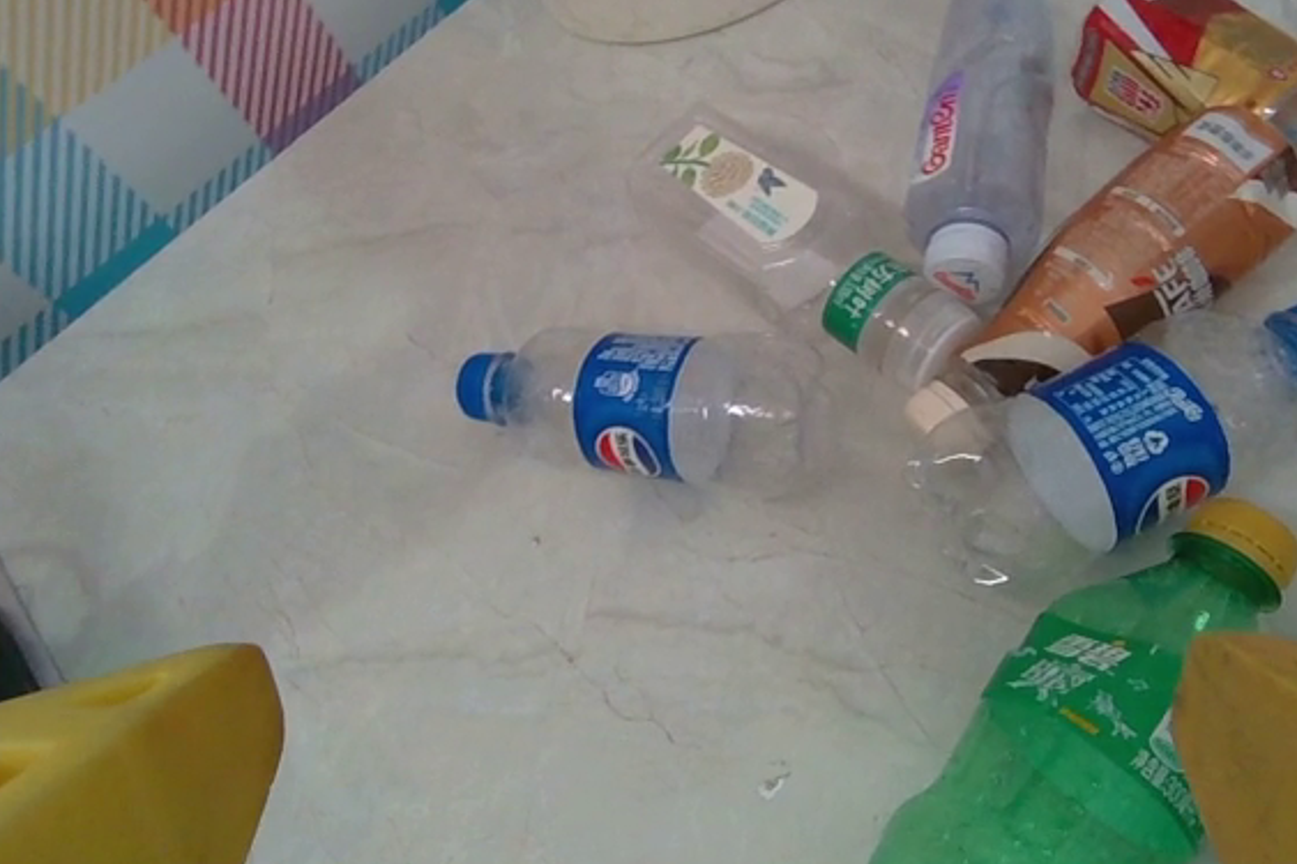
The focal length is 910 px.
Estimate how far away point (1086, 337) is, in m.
0.317
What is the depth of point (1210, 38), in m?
0.358
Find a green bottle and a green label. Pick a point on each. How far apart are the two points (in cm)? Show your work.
Green bottle: at (1060, 800), depth ≈ 21.9 cm
Green label: at (1086, 678), depth ≈ 23.3 cm
Offset in the image plane ≈ 2.7 cm
Depth offset = 23.3 − 21.9 = 1.4 cm
Straight-line distance = √(offset in the image plane² + depth offset²) = √(2.7² + 1.4²) = 3.0 cm
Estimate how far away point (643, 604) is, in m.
0.343
